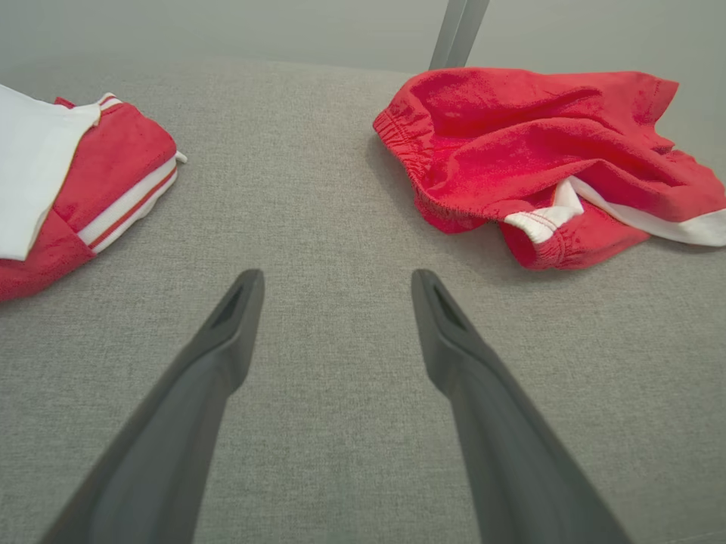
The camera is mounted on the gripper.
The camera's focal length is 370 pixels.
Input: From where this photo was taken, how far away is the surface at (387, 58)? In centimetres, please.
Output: roughly 71.3 centimetres
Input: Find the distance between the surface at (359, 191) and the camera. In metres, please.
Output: roughly 0.280 metres
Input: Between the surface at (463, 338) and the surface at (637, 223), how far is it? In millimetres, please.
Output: roughly 288 millimetres
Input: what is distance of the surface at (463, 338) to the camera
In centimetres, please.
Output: roughly 8.3 centimetres
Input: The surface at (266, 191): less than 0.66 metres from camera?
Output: yep
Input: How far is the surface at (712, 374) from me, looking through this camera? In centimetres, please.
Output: roughly 25.4 centimetres
